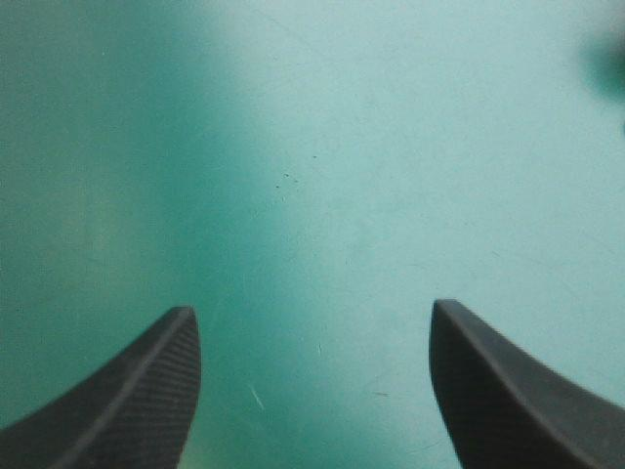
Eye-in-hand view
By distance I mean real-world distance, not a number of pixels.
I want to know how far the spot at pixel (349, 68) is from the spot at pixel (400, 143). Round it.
~0.10 m
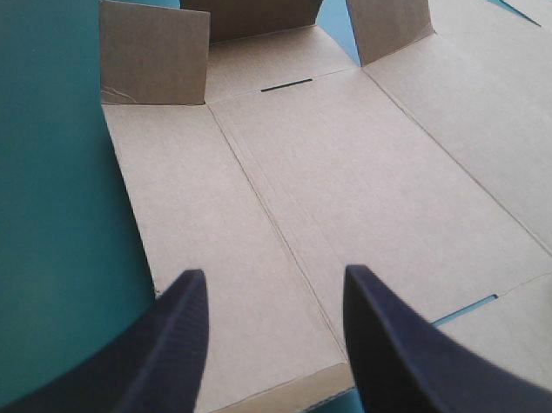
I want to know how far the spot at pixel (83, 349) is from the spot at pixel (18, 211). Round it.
~0.13 m
